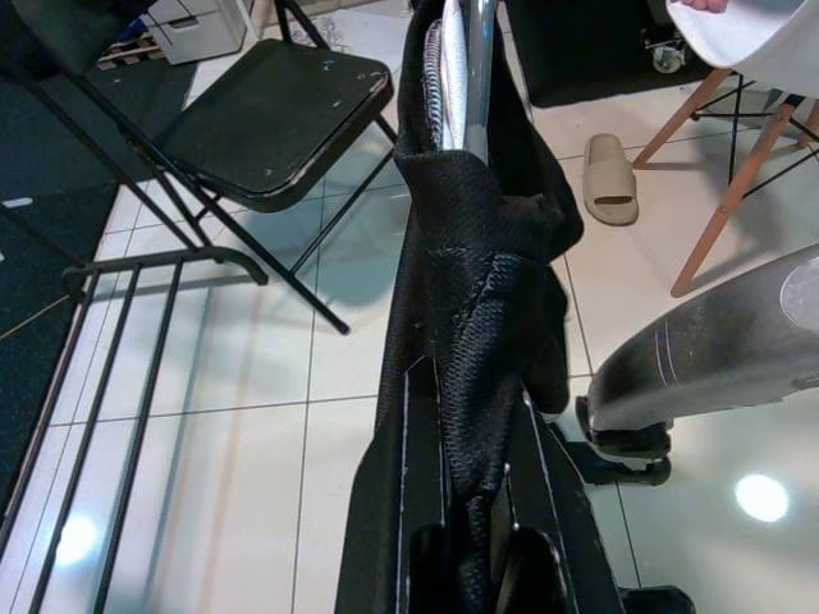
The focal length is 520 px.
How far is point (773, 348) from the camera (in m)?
0.33
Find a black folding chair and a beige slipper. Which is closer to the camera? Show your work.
Black folding chair: at (275, 108), depth ≈ 91.9 cm
Beige slipper: at (611, 179), depth ≈ 111.9 cm
Comparison: 91.9 < 111.9
Closer to the camera: black folding chair
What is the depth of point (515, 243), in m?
0.08
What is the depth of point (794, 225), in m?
1.02
